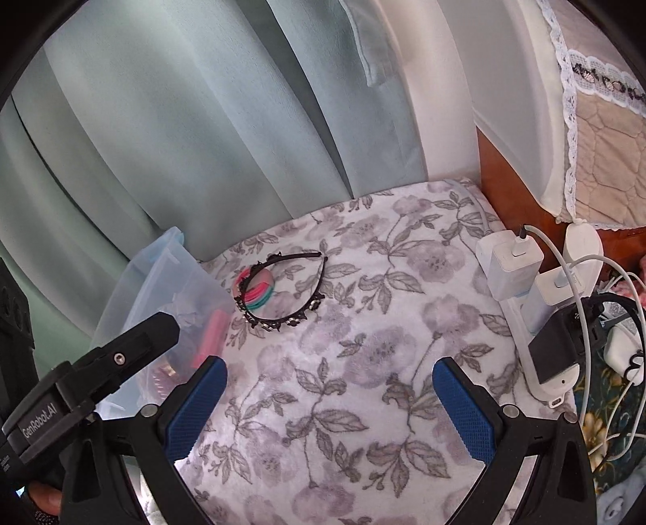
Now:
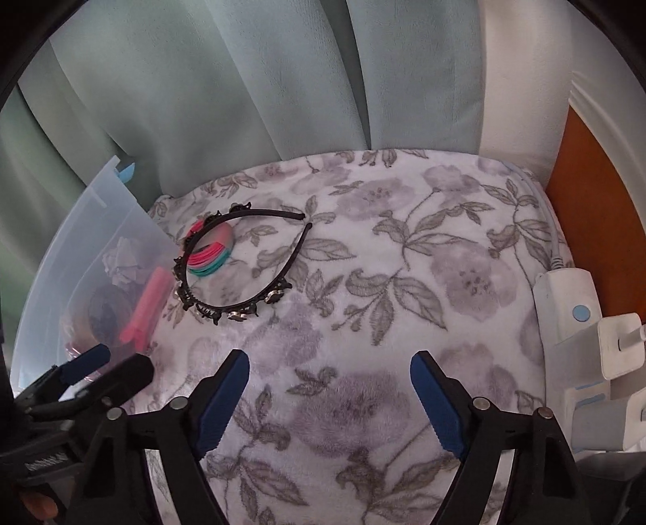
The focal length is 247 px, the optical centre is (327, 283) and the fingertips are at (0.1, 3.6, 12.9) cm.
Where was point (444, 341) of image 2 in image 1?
[425, 299]
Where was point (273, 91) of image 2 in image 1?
[282, 171]
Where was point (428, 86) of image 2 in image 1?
[381, 146]
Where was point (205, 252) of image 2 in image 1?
[255, 290]
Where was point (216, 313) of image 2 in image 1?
[277, 323]
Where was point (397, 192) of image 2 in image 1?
[377, 223]
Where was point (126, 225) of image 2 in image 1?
[192, 278]
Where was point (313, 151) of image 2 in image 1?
[314, 208]
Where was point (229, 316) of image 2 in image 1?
[288, 322]
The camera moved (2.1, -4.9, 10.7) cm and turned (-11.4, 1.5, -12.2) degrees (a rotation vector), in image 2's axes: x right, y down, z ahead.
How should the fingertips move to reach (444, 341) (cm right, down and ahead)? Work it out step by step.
In image 1: (425, 299)
Lens distortion: significant, but it mostly cancels in the depth
With the camera's turn undone = (425, 299) rotated by (11.4, -1.5, 12.2) degrees = (417, 270)
Parallax in y = 270 − 341 = -71 px
Pixels from centre = 270 − 283 = -13 px
Depth = (focal length × move down − pixels from centre × move ahead) ÷ parallax = (247 × (-4.9) − (-13) × 10.7) ÷ (-71) = (-1210.3 − (-139.1)) ÷ (-71) = -1071.2 ÷ (-71) = 15.1 cm
Right of the camera ≈ 8.0 cm
Down from the camera ≈ 3.9 cm
From the fingertips = (right, down, depth) − fingertips = (8.0, 3.9, 15.1) − (0.1, 3.6, 12.9) = (7.9, 0.3, 2.2) cm
Would the fingertips close on that exact spot? no
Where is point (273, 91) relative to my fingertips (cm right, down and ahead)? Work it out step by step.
In image 1: (282, 171)
Lens distortion: too large to triangulate
Estimated depth ≈ 18.3 cm
Right of the camera ≈ -5.2 cm
Down from the camera ≈ -18.8 cm
From the fingertips = (right, down, depth) − fingertips = (-5.2, -18.8, 18.3) − (0.1, 3.6, 12.9) = (-5.3, -22.4, 5.4) cm
Would the fingertips close on that exact spot? no
